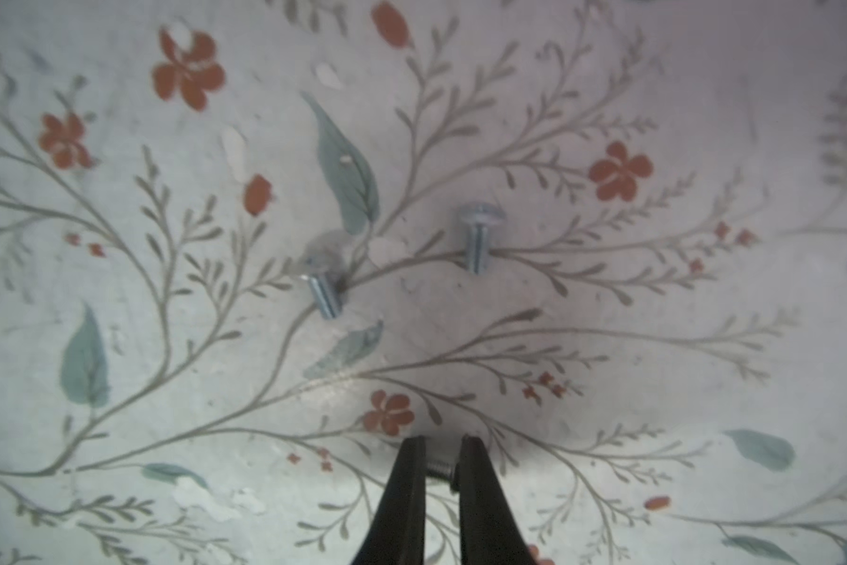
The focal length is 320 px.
lateral delta fingertips to the small screw seen at <482, 217>
Answer in centimeters.
=> 1.0 cm to the right
How far is the small screw seen at <482, 217> beyond where the jaws currently end, along the gripper axis, in centimeters?
=> 1.7 cm
Vertical offset of the small screw seen at <482, 217> w.r.t. gripper axis, end-effector frame. Answer in centimeters.
=> 6.4 cm up
